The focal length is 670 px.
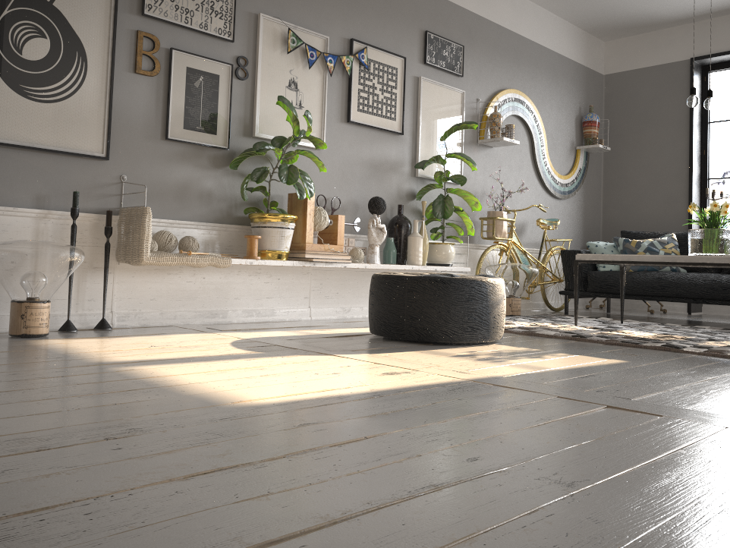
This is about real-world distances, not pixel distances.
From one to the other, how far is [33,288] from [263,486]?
224 centimetres

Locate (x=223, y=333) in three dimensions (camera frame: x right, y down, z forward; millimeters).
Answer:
(-729, 305, 3481)

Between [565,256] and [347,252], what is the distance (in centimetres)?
233

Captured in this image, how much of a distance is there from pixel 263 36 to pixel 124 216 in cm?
151

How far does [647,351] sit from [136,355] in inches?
96.5

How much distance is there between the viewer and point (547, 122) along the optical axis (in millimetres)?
6659

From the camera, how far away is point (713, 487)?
126cm

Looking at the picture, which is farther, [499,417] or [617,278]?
[617,278]

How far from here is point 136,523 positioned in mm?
989

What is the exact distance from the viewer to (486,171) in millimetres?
5954

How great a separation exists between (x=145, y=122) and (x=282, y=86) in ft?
3.29

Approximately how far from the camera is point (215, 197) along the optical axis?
402 cm

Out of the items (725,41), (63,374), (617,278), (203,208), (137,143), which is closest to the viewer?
(63,374)

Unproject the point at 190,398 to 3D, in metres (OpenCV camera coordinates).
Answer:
(-0.48, 0.34, 1.85)

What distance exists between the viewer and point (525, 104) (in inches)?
248

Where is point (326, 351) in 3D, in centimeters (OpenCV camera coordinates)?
(-17, 33, 294)

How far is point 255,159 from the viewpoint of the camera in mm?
4206

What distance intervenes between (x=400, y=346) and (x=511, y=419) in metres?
1.49

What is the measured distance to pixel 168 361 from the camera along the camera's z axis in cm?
249

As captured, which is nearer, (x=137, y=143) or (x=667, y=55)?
(x=137, y=143)

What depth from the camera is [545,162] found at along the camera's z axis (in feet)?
21.6

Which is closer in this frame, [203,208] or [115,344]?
[115,344]

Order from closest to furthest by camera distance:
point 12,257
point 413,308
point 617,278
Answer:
point 12,257
point 413,308
point 617,278
